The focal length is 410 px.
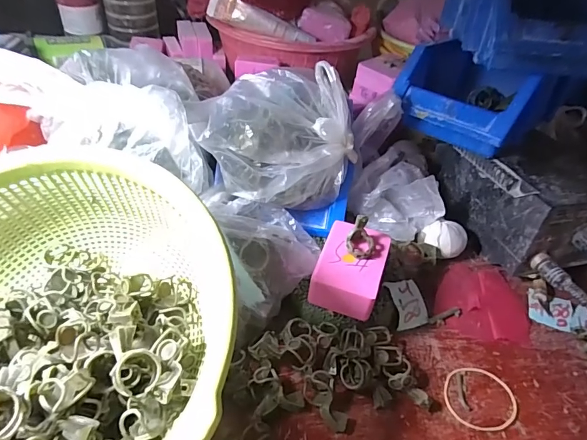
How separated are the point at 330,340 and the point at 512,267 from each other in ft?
0.633

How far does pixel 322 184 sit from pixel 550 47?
20.1 centimetres

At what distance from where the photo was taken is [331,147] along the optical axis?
1.114 feet

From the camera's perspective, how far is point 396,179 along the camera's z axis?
0.389m

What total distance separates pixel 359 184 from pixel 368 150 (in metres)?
0.057

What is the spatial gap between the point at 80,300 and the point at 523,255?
1.155ft

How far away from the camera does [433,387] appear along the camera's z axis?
298mm

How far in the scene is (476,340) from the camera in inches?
13.03

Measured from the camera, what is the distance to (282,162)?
33.2 cm

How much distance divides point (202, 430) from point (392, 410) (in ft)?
0.532

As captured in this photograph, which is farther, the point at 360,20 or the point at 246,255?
the point at 360,20

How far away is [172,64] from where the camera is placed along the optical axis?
14.88 inches

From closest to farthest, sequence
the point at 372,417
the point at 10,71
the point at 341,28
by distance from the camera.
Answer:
the point at 372,417 → the point at 10,71 → the point at 341,28

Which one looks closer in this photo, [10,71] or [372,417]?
[372,417]

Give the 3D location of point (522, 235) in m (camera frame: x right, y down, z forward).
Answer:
(0.200, 0.013, 0.354)

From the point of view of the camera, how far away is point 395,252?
380mm

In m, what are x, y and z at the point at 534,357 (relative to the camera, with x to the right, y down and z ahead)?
(0.193, 0.110, 0.325)

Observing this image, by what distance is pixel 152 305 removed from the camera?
25.6cm

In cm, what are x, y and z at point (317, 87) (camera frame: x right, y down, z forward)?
(2.0, -11.1, 34.2)

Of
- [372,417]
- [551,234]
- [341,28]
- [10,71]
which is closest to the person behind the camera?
[372,417]

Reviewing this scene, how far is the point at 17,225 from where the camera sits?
261mm

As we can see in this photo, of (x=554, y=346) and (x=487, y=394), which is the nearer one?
(x=487, y=394)

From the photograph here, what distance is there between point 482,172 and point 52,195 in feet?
1.193
